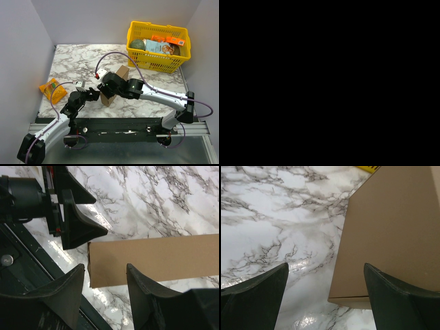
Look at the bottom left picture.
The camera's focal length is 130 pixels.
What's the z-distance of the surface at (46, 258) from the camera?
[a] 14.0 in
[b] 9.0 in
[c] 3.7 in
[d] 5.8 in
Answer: a
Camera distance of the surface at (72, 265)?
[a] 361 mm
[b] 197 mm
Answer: a
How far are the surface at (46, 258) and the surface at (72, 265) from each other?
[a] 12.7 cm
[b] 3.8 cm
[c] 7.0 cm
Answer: c
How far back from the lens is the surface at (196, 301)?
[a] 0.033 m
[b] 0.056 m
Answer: a
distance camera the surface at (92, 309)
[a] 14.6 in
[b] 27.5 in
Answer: a
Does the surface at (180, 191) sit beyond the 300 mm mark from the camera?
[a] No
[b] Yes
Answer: b
